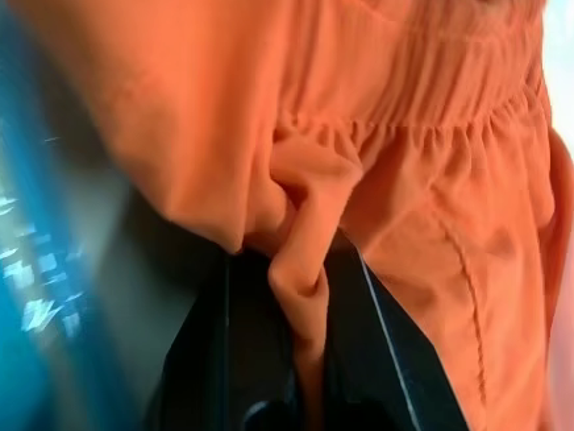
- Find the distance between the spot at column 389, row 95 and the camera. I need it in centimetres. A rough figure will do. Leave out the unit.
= 9
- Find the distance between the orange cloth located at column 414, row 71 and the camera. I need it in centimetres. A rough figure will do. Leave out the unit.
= 10
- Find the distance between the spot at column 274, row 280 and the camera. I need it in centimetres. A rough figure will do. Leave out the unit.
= 7
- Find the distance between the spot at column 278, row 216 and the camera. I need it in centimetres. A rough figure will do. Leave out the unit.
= 7
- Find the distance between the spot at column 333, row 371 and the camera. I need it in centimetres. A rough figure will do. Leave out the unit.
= 6
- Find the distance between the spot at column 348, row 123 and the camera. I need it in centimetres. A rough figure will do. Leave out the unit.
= 9
